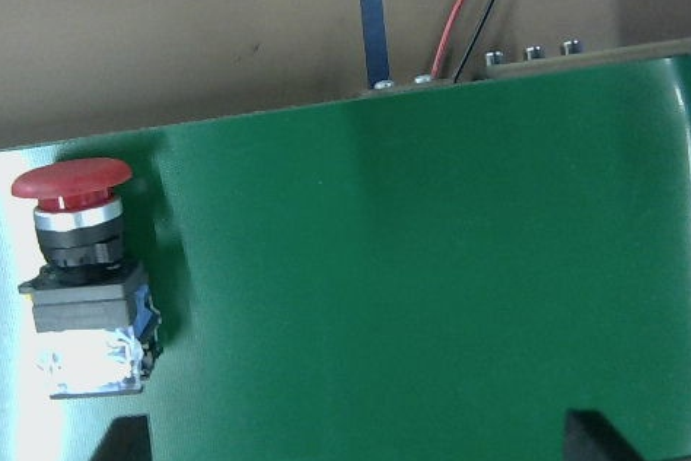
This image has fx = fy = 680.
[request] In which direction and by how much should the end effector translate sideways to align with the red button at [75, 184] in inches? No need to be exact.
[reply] In the left-right direction, the red button at [75, 184] is displaced from the claw by 4 inches to the left.
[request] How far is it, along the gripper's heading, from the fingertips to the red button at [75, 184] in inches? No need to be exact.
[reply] In the pointing direction, the distance still to close between the jaws and the red button at [75, 184] is 3 inches.
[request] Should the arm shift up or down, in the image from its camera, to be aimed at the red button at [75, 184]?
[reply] In the camera picture, the jaws need to travel toward the red button at [75, 184] by going up.
